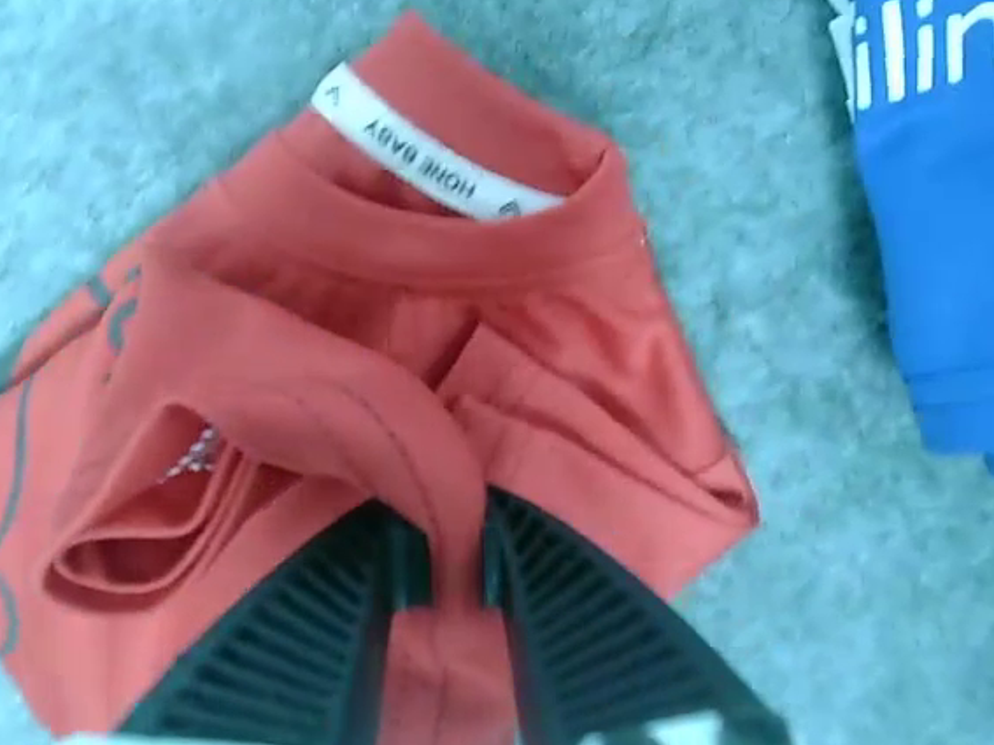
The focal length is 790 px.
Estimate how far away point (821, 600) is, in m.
0.20
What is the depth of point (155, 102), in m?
0.19
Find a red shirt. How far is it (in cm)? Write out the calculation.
Pixel: (537, 314)
Edge pixels: (74, 730), (641, 217)
Span in the image = √((641 - 74)² + (730 - 217)²) = 765 px
Physical span ≈ 15.3 cm
Distance = focal length · physical span / span in the image = 790 · 15.3 / 765 = 15.8 cm
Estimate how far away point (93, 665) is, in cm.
15.3
